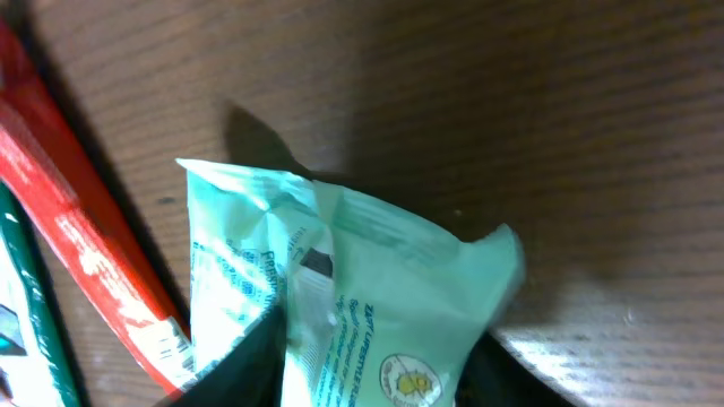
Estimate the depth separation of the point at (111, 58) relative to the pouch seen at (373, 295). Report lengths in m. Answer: 0.025 m.
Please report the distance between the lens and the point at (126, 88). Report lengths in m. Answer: 0.106 m.
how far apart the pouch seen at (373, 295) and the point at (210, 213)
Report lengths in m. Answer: 0.050 m.
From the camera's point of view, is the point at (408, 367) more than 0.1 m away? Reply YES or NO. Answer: NO.
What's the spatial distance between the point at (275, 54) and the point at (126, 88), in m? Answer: 0.050 m.
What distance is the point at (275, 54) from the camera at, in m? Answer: 0.090 m.
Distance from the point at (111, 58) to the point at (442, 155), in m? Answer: 0.097 m.
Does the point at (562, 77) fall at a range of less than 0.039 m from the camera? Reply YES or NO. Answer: NO.
